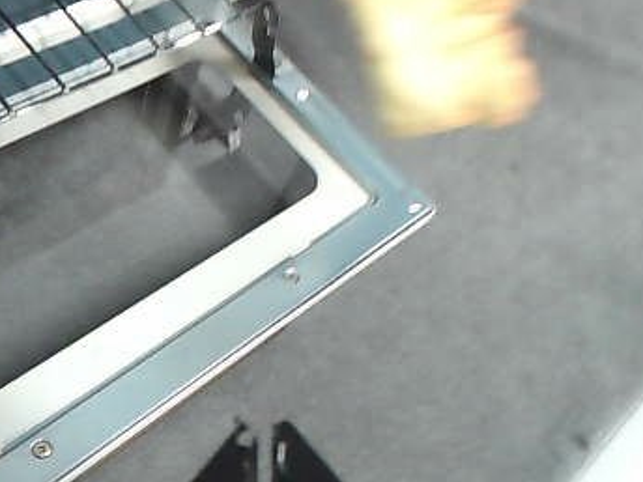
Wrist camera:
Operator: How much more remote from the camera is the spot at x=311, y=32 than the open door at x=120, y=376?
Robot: 199 mm
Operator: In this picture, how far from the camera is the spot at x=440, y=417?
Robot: 388 mm
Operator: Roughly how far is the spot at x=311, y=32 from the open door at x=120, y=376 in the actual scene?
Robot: 271 mm
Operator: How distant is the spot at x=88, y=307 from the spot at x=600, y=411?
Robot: 248 mm
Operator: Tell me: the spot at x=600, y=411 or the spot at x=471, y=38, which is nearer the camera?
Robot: the spot at x=471, y=38
